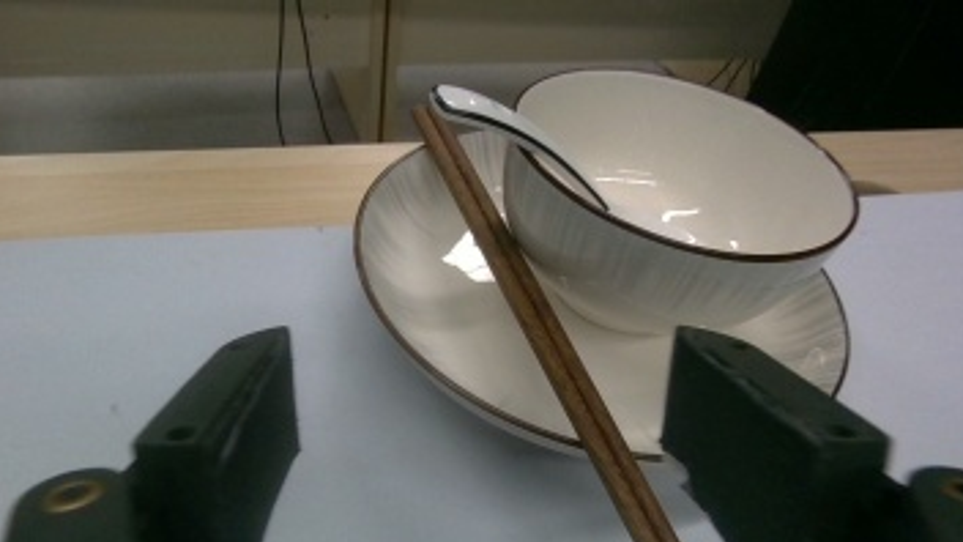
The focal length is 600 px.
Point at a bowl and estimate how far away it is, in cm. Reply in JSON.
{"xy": [729, 223], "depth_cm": 22.4}
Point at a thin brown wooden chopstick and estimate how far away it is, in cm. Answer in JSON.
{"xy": [638, 510], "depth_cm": 14.8}
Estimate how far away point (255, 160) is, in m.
0.332
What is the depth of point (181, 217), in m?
0.292
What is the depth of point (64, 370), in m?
0.201
